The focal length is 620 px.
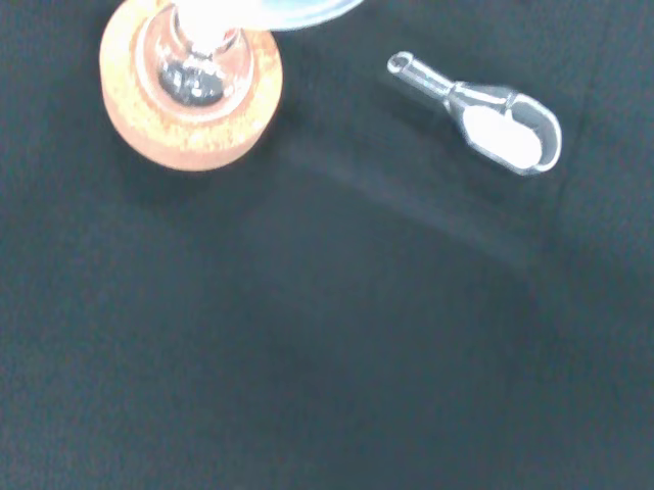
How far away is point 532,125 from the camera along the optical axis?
0.346 m

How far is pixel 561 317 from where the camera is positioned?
1.140ft

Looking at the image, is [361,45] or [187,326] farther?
[361,45]

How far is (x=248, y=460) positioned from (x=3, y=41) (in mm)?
218

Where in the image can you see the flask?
(199, 64)

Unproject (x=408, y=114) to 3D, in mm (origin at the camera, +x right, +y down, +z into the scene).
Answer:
(42, -71, 339)

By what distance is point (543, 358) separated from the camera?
13.37 inches

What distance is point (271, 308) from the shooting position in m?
0.299

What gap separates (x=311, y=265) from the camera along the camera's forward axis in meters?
0.308

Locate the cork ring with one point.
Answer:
(189, 89)

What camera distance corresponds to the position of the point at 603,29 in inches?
15.39

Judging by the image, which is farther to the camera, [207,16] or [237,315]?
[237,315]

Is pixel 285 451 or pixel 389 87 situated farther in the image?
pixel 389 87

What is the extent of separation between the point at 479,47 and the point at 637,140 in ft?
0.380

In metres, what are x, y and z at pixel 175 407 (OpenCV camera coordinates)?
(-0.069, 0.072, 0.278)

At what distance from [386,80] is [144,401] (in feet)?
0.668

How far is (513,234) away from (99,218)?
0.706ft

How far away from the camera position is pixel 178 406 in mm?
279

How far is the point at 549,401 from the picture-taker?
0.336 meters
